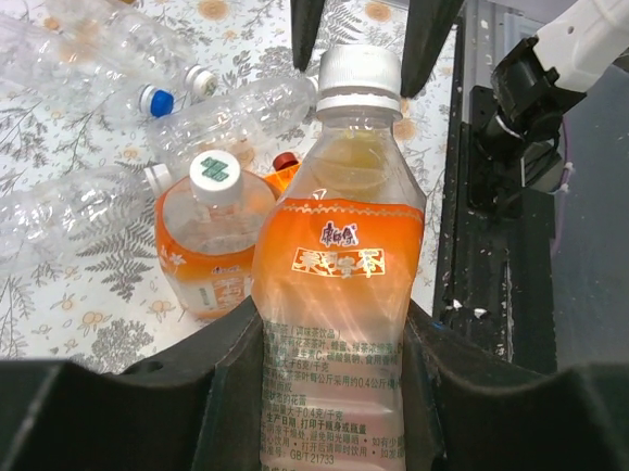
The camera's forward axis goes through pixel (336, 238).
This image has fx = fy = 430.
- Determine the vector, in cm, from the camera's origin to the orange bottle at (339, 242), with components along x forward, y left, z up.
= [10.9, -0.1, -0.1]
